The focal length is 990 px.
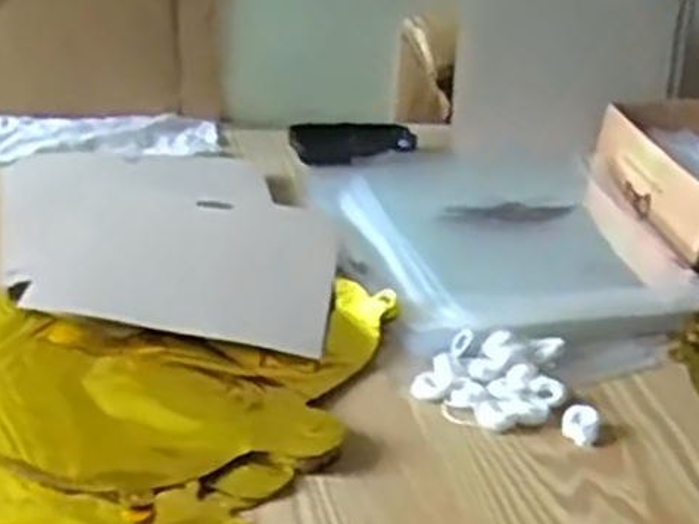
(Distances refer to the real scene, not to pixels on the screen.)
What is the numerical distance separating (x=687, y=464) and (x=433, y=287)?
199 mm

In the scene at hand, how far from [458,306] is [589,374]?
0.099m

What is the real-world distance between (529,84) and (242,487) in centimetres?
72.1

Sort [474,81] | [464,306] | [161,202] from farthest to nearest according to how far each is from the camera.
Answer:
1. [474,81]
2. [161,202]
3. [464,306]

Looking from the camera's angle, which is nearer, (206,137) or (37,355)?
(37,355)

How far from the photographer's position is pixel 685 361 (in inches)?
27.21

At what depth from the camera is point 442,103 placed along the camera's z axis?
97.6 centimetres

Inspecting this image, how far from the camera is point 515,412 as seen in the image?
0.597m

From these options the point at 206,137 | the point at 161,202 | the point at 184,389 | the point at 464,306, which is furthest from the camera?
the point at 206,137

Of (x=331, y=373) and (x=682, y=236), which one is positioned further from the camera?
(x=682, y=236)

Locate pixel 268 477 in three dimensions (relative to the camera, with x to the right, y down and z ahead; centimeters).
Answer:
(-4.4, 11.7, 53.0)

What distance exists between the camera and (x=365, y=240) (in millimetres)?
748

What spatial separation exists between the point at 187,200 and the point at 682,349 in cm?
37.4

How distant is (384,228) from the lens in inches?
29.75

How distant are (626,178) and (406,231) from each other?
0.224 metres

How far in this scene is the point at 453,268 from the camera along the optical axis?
0.706 meters

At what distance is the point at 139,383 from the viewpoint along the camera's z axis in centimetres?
58.5

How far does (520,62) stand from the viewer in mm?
1109

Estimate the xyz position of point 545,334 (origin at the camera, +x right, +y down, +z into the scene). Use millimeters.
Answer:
(132, 49, 669)

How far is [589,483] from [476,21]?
67.6 cm

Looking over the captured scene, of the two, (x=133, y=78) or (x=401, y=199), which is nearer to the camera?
(x=401, y=199)

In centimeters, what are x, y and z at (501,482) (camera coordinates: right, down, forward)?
(8.6, 12.4, 55.7)

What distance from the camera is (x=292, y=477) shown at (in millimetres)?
533
